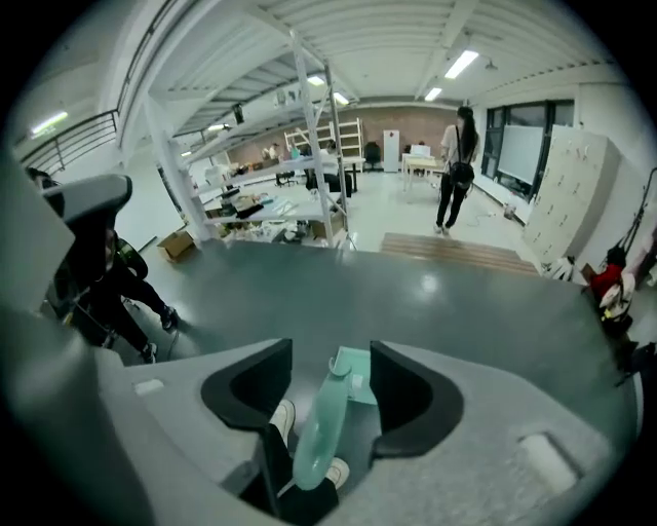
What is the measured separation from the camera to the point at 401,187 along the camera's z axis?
360.5 cm

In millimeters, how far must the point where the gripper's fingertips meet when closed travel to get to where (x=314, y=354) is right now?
714

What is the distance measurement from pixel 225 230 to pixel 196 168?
226.34 inches

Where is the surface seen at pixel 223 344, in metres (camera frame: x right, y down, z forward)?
(-0.641, 0.483, 0.769)

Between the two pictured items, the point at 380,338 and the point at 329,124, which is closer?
the point at 380,338

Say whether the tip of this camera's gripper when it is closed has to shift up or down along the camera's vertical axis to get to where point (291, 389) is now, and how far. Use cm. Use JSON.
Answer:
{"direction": "down", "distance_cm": 51.2}

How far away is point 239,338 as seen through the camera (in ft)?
2.619

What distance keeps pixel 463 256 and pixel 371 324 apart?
1.296 metres

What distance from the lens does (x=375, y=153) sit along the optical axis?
493.4 cm

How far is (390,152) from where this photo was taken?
462.5cm

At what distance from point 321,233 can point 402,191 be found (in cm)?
278.2

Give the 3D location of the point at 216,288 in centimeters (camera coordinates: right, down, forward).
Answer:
(-98.2, 20.6, 116.5)

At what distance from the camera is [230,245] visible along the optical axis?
5.677 feet

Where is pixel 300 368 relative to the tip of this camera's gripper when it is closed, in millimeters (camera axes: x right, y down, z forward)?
(-134, 442, 548)

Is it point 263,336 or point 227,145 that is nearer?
point 263,336

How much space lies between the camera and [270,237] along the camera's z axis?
1.936 meters

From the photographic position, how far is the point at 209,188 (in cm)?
142.0

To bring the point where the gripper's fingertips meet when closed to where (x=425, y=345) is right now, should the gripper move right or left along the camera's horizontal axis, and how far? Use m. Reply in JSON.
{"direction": "right", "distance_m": 0.477}

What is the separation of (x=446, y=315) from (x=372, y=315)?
430mm

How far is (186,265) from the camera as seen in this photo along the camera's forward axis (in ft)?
5.062

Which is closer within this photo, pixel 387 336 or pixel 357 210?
pixel 387 336

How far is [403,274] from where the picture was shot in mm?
1024

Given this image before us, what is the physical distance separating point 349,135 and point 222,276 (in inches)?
244.38

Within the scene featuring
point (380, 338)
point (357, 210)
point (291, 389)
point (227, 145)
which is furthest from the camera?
point (357, 210)

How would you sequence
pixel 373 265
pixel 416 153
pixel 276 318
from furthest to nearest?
pixel 416 153 > pixel 373 265 > pixel 276 318

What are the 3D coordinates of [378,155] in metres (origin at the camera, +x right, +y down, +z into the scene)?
(1.794, -4.034, 4.968)

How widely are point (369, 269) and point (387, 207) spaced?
2.105m
